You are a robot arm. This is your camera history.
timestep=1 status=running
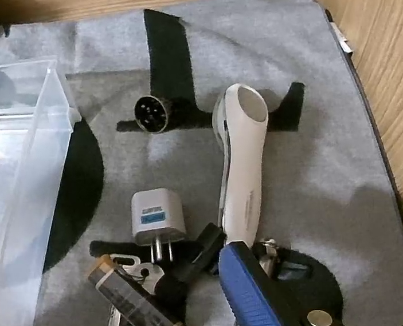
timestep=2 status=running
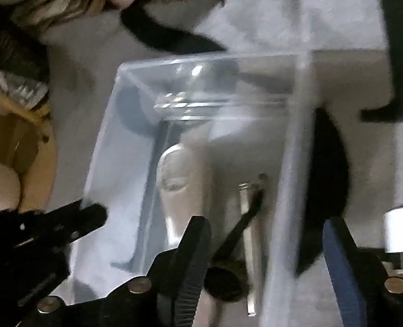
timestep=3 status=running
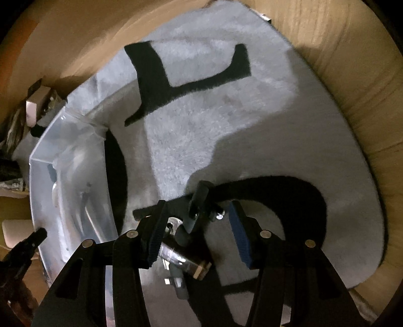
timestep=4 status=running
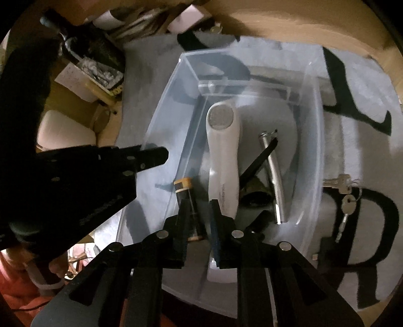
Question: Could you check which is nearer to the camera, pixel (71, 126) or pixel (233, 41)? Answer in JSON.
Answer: {"result": "pixel (233, 41)"}

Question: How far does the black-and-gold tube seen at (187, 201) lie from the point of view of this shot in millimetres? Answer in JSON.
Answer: {"result_mm": 116}

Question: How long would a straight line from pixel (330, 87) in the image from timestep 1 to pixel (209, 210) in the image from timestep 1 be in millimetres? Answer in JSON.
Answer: {"result_mm": 176}

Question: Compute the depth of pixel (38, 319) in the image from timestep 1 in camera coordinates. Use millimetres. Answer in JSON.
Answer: {"result_mm": 216}

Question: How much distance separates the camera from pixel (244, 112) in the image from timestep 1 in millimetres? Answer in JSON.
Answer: {"result_mm": 266}

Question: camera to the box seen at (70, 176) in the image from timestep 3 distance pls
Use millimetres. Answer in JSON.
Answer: {"result_mm": 201}

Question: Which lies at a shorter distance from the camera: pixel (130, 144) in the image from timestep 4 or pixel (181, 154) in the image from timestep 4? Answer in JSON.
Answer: {"result": "pixel (181, 154) in the image from timestep 4"}

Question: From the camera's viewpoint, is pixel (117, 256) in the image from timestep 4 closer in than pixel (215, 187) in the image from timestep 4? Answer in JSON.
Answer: {"result": true}

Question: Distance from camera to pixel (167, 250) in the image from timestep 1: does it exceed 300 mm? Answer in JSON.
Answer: {"result": false}

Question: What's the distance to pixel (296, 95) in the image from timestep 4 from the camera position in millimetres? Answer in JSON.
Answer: {"result_mm": 162}

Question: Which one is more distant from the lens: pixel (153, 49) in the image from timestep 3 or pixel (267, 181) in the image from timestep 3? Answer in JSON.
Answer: {"result": "pixel (153, 49) in the image from timestep 3"}

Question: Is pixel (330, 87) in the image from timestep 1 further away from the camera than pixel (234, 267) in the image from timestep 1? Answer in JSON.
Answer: {"result": true}

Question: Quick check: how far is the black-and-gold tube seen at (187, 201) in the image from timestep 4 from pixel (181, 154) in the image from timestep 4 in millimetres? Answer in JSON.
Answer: {"result_mm": 108}

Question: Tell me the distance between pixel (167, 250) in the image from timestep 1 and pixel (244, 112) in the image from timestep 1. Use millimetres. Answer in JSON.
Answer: {"result_mm": 116}

